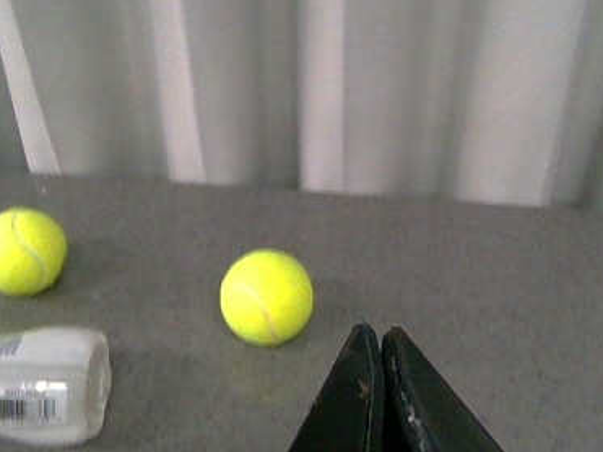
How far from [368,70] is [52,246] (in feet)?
1.01

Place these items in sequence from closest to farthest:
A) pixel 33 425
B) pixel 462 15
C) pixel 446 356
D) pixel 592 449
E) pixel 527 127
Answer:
pixel 33 425, pixel 592 449, pixel 446 356, pixel 462 15, pixel 527 127

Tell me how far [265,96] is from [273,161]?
2.89 inches

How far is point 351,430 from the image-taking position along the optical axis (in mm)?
76

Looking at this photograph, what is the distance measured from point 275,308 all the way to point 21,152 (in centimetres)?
40.7

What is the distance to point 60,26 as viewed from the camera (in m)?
0.60

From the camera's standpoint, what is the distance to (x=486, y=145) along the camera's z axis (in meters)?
0.61

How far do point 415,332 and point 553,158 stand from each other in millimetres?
237

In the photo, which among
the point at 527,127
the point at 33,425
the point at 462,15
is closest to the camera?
the point at 33,425

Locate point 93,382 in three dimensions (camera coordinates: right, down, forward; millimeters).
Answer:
(-127, 95, 399)

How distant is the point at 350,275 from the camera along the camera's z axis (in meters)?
0.55

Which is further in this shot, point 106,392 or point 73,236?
point 73,236

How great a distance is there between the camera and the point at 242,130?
2.126 feet

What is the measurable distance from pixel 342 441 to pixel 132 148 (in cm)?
66.5

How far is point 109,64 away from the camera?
0.64 m

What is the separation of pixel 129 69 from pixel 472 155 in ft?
1.15

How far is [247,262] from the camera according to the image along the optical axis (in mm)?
468

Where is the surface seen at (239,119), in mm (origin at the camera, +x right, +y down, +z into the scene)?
(-61, -106, 640)

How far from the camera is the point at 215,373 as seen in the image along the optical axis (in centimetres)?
46.2

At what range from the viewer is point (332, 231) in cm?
60.7

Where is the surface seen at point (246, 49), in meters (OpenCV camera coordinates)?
(-0.052, -0.165, 0.600)

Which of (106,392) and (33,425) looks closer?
(33,425)

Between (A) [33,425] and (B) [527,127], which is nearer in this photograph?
(A) [33,425]
